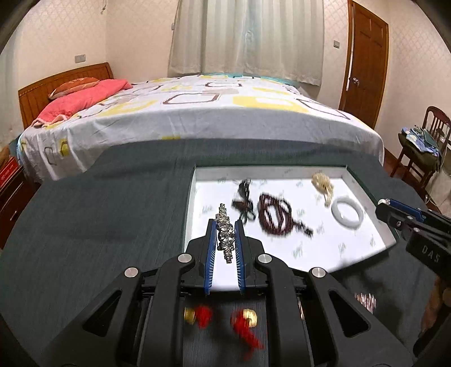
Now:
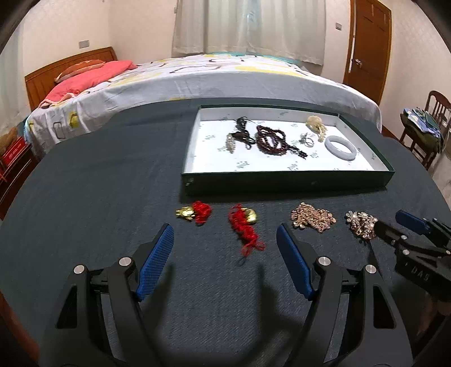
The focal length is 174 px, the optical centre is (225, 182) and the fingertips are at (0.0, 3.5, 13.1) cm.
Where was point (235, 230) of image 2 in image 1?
[237, 337]
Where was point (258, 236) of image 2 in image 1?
[258, 339]
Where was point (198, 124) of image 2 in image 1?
[194, 188]
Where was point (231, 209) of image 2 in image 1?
[233, 313]
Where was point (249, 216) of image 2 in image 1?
[250, 319]
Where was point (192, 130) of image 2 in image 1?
[187, 201]
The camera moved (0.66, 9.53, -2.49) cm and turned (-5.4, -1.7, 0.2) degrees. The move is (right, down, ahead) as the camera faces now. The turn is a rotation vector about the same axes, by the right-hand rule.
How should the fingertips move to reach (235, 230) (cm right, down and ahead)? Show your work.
In image 1: (237, 337)
Lens distortion: too large to triangulate
Depth ≈ 16.8 cm
Right of the camera = (x - centre x) · depth / focal length = (235 - 225) · 16.8 / 174 = 1.0 cm
Down from the camera = (y - centre y) · depth / focal length = (230 - 182) · 16.8 / 174 = 4.6 cm
Offset = (right, down, depth) - fingertips = (1.0, 4.6, 16.8) - (0.0, 3.5, 13.1) = (1.0, 1.1, 3.7) cm
Would closing now pinch that exact spot? no
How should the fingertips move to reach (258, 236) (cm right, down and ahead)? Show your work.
In image 1: (258, 339)
Lens distortion: too large to triangulate
Depth ≈ 15.4 cm
Right of the camera ≈ 3.0 cm
Down from the camera ≈ 5.0 cm
Offset = (right, down, depth) - fingertips = (3.0, 5.0, 15.4) - (0.0, 3.5, 13.1) = (3.0, 1.5, 2.3) cm
Would closing now pinch that exact spot? no
